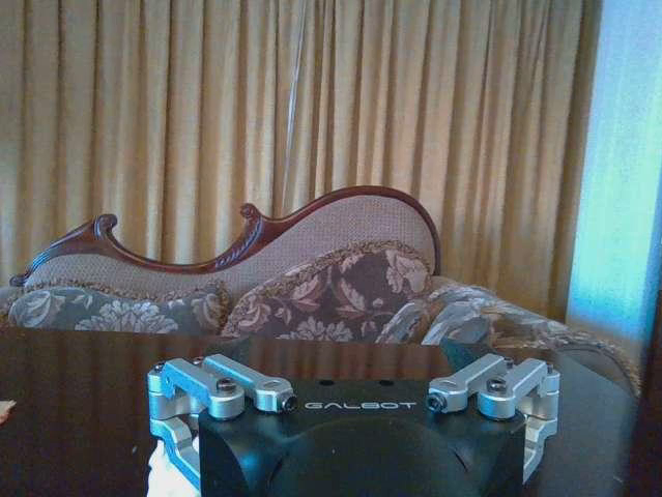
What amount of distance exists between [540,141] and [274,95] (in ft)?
4.869

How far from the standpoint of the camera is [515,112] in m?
2.227

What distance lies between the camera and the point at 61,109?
1.971m

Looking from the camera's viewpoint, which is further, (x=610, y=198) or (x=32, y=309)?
(x=610, y=198)

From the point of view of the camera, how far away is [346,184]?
217.4 cm

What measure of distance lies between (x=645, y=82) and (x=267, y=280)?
5.373ft

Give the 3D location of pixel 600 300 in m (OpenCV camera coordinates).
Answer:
(1.136, 0.221, 1.701)

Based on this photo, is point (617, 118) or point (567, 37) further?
point (567, 37)

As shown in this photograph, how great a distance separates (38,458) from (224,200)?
1.938 m

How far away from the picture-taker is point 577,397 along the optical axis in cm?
38.8

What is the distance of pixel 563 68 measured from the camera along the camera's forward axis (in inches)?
87.67

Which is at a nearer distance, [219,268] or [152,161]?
[219,268]

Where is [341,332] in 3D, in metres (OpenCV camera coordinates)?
(0.034, 0.282, 1.351)

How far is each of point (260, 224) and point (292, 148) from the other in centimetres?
61.9

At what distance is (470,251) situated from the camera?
229.6cm

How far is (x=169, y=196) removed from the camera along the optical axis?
2072 millimetres

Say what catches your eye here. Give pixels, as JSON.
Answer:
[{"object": "wad", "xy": [166, 471]}]

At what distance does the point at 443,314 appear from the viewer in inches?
41.94
